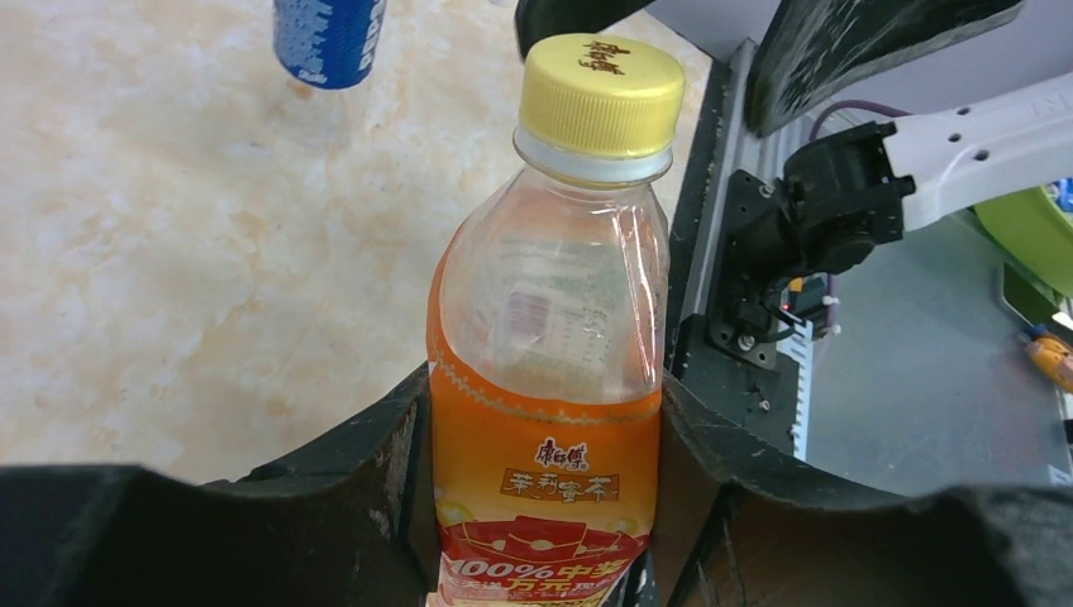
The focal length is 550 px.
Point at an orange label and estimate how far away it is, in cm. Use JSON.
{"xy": [542, 462], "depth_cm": 10.8}
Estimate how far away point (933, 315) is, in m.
0.604
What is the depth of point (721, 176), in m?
0.534
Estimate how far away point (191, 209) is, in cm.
31.8
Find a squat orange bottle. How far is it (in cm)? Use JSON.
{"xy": [549, 285], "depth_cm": 10.4}
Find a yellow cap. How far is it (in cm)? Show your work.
Pixel: (605, 82)
Edges: (522, 84), (680, 107)
Span in the image = √((680 − 522)² + (107 − 84)²) = 160 px
Real span ≈ 2.8 cm
Distance = focal length × real span / span in the image = 550 × 2.8 / 160 = 9.6 cm
